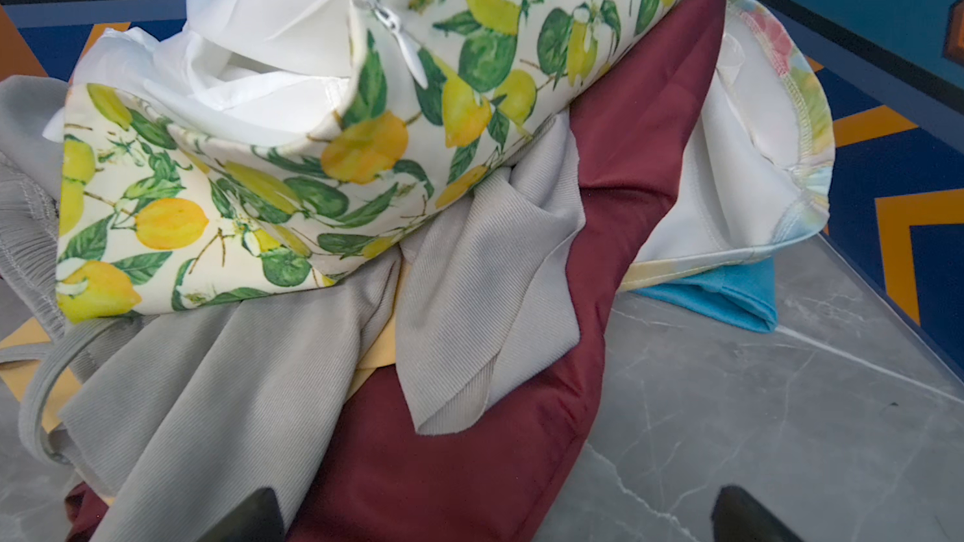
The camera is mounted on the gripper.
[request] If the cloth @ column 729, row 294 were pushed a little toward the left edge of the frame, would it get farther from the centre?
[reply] no
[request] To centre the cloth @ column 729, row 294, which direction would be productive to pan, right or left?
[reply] right
